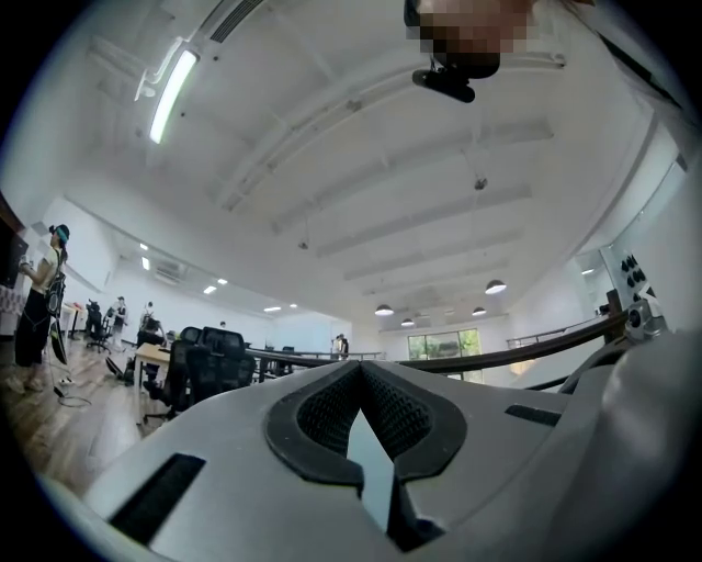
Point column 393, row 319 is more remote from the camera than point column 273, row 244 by 167 cm.
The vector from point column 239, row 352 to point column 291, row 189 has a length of 191 cm.
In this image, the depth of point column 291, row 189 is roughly 187 cm.
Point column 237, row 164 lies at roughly 141 cm from the camera.
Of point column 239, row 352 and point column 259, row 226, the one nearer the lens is point column 239, row 352.
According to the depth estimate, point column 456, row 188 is 183 cm from the camera.
